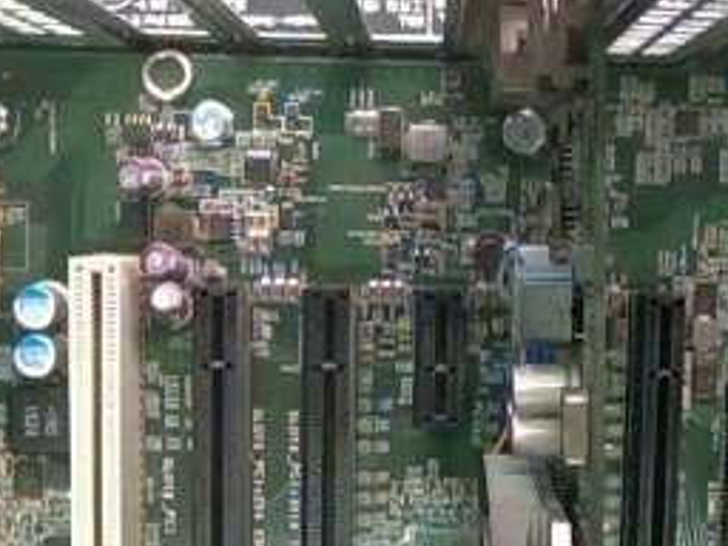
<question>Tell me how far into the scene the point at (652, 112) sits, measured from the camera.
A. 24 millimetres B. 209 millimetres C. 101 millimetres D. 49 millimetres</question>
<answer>B</answer>
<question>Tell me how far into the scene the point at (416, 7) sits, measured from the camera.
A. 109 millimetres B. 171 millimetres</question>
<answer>B</answer>
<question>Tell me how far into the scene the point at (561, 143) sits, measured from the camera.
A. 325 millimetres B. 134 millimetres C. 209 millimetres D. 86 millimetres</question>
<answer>C</answer>
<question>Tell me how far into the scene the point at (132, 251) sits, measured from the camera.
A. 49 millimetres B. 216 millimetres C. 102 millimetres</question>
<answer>B</answer>
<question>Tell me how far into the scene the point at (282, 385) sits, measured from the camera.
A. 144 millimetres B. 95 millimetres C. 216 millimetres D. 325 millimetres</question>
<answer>C</answer>
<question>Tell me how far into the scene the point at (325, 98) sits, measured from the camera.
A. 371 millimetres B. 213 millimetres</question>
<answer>B</answer>
